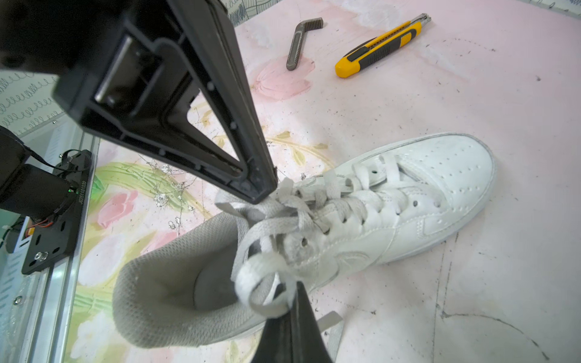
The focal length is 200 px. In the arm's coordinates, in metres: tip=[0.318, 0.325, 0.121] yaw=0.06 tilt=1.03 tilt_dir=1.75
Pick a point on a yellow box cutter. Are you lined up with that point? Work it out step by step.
Yellow box cutter: pixel (382, 45)
Going straight down, the gripper lands at: (312, 302)
Offset right in the image ≈ 0.121 m
Offset up in the image ≈ 0.297 m
Image right, in the arm's axes = (cos(yaw), sin(yaw)) = (cos(0.06), sin(0.06)) = (0.998, 0.060)
Image up, in the arm's axes = (-sin(yaw), cos(yaw)) = (-0.060, 0.998)
Move = offset right × image right + offset up × image up = 0.121 × (0.998, 0.060) + 0.297 × (-0.060, 0.998) = (0.103, 0.304) m
New position = tip + move = (0.318, 0.325) + (0.103, 0.304) = (0.421, 0.629) m
Distance to move = √(0.103² + 0.304²) = 0.321 m
Lined up (within 0.02 m)? 0.321 ≥ 0.02, so no
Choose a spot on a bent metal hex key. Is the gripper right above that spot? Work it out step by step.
Bent metal hex key: pixel (298, 44)
Going straight down, the gripper lands at: (312, 302)
Offset right in the image ≈ -0.002 m
Offset up in the image ≈ 0.372 m
Image right, in the arm's axes = (cos(yaw), sin(yaw)) = (cos(0.06), sin(0.06)) = (0.998, 0.060)
Image up, in the arm's axes = (-sin(yaw), cos(yaw)) = (-0.060, 0.998)
Move = offset right × image right + offset up × image up = -0.002 × (0.998, 0.060) + 0.372 × (-0.060, 0.998) = (-0.024, 0.371) m
New position = tip + move = (0.318, 0.325) + (-0.024, 0.371) = (0.294, 0.696) m
Distance to move = √((-0.024)² + 0.371²) = 0.372 m
Lined up (within 0.02 m)? 0.372 ≥ 0.02, so no
